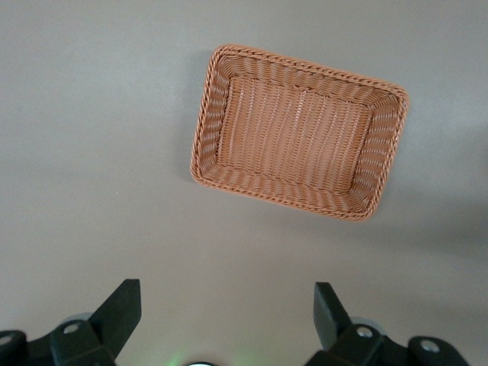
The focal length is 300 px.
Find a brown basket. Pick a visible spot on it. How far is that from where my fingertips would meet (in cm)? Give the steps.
Where the fingertips would meet: at (227, 298), depth ≈ 16.4 cm
Brown basket: at (299, 133), depth ≈ 56.8 cm
Ahead = object depth − fingertip depth = 56.8 − 16.4 = 40.4 cm
Right of the fingertips ≈ 11.2 cm
Down from the fingertips ≈ -16.3 cm
Total distance = √(ahead² + right² + down²) = √(40.4² + 11.2² + (-16.3)²) = 45.0 cm
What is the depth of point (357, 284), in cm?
63.1
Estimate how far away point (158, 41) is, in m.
0.545
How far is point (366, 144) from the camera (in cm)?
56.4
